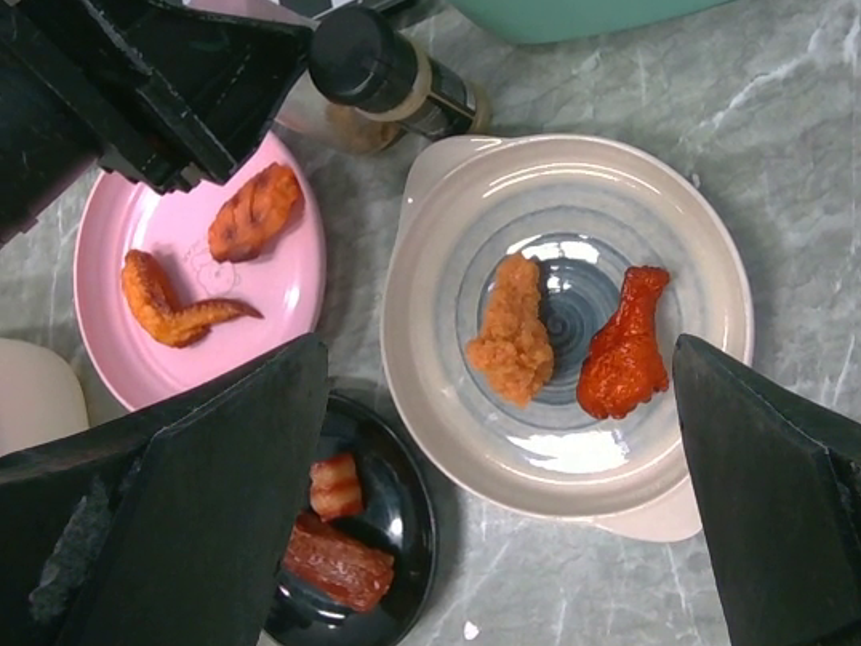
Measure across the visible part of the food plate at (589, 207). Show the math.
Actual size ≈ 18.3 cm
Edges: (525, 513), (607, 141)
Size in the image = √((607 - 525)² + (513 - 141)²) = 381 px
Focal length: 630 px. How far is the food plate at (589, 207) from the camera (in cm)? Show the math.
Distance from the camera = focal length × actual size / size in the image = 630 × 18.3 / 381 = 30.3 cm
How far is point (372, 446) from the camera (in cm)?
35.1
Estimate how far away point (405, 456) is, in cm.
33.4
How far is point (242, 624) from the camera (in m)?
0.104
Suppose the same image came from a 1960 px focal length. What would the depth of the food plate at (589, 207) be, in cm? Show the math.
Distance from the camera = focal length × actual size / size in the image = 1960 × 18.3 / 381 = 94.1 cm
